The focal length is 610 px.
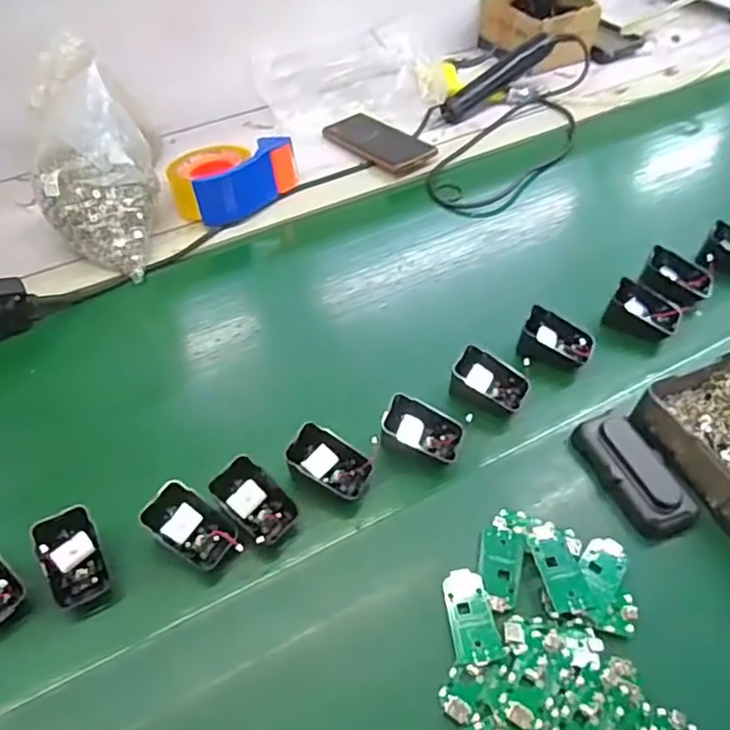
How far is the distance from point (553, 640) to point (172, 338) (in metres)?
0.507

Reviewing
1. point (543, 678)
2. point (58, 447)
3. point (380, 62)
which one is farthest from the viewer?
point (380, 62)

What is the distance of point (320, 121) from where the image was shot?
35.54 inches

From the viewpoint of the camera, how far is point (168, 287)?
0.708m

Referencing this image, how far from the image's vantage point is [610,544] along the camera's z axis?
1.537ft

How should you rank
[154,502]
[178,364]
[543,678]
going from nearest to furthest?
[543,678] < [154,502] < [178,364]

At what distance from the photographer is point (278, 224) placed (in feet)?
2.566

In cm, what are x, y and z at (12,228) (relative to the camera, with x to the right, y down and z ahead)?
(-49.1, -19.0, 82.0)

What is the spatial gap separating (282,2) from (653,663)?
42.01 inches

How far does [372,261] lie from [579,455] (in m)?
0.315

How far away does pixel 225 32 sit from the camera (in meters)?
1.004

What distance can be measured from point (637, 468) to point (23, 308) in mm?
598

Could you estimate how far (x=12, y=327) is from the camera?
61.6cm

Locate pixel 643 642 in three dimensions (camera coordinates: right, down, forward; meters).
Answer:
(0.195, 0.195, 0.438)

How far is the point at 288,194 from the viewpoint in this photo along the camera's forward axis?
2.562 feet

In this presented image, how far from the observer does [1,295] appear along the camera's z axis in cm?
59.2

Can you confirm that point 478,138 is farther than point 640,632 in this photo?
Yes

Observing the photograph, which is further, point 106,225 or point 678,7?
point 678,7

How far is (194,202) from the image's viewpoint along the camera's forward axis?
71.7 cm

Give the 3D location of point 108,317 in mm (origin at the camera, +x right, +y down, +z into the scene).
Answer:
(-288, -54, 666)

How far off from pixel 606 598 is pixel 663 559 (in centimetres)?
5.8

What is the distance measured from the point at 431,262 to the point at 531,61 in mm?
454

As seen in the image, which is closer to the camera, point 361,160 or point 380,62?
point 361,160
